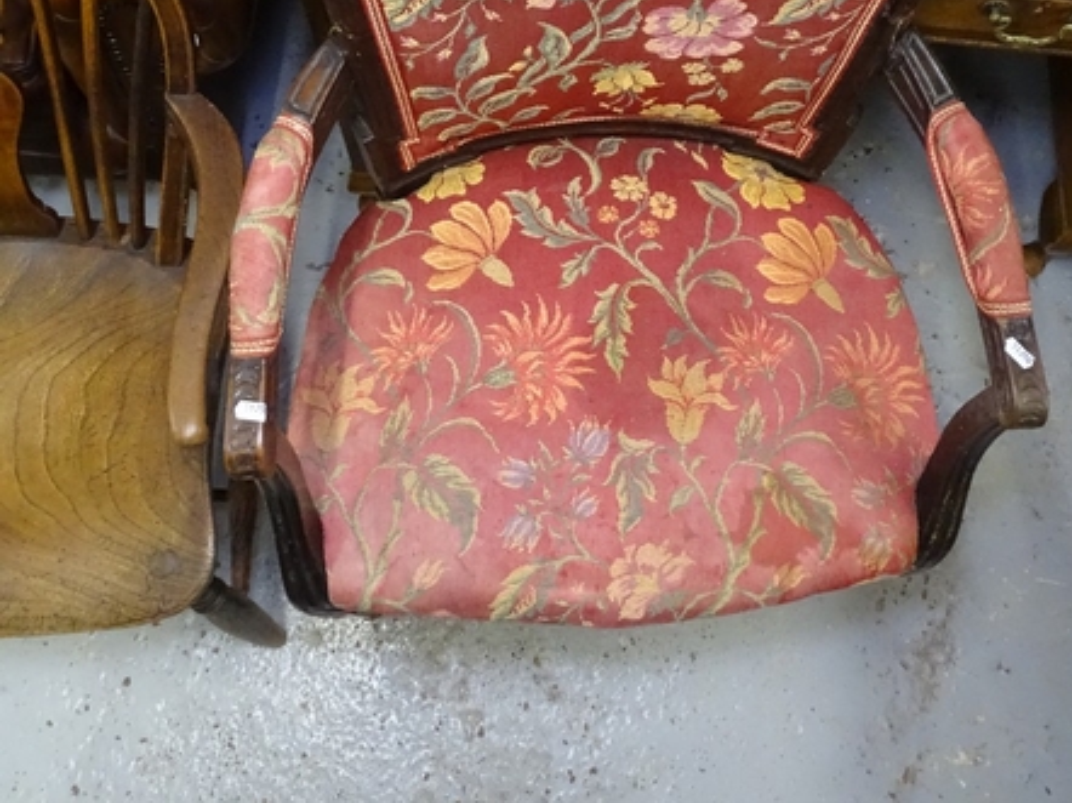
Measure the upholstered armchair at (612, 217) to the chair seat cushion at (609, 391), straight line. 0.16 m
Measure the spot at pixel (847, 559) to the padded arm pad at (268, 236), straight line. 0.53 m
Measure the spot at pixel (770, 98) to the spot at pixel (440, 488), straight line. 0.42 m
